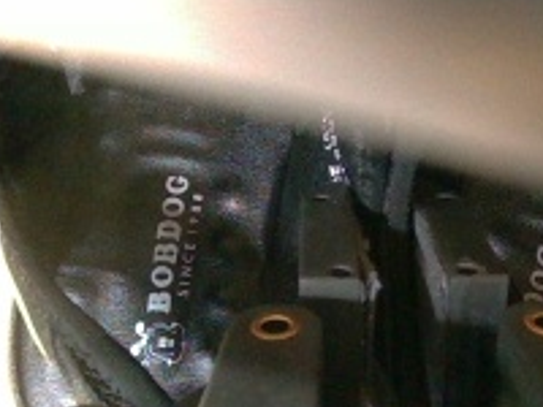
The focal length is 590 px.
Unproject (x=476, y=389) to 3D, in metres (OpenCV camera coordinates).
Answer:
(0.028, 0.026, 0.080)

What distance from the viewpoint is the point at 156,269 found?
14.6cm

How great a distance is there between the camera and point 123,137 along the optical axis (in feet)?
0.531

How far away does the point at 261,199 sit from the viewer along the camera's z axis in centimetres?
15.1

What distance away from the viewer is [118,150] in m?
0.161

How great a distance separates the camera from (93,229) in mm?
152

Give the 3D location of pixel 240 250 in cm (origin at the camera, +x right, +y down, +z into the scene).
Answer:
(-0.7, 1.2, 14.8)

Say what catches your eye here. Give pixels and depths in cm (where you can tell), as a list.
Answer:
- white shelf (517, 25)
- shoes (161, 256): 14.8 cm

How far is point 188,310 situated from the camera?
141 millimetres

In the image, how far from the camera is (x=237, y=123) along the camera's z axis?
0.156m

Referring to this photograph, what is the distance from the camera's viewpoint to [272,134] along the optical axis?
152 mm
